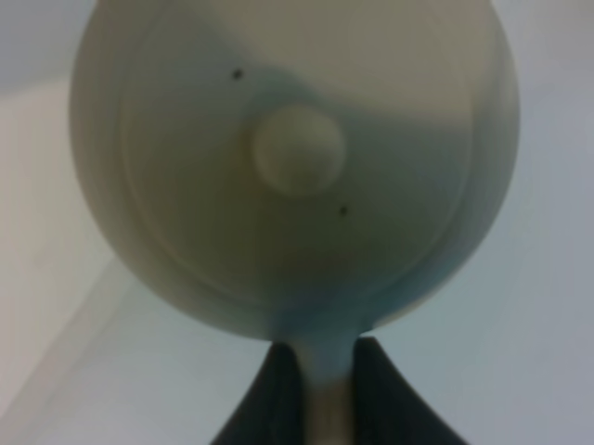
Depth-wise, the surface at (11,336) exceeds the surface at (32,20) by 38 mm.
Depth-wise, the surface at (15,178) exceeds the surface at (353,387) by 81 mm.
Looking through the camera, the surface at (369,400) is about 92 mm away.
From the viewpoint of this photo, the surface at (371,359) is 104 mm away.
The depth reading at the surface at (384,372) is 100 mm.
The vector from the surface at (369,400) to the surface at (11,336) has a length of 161 mm.
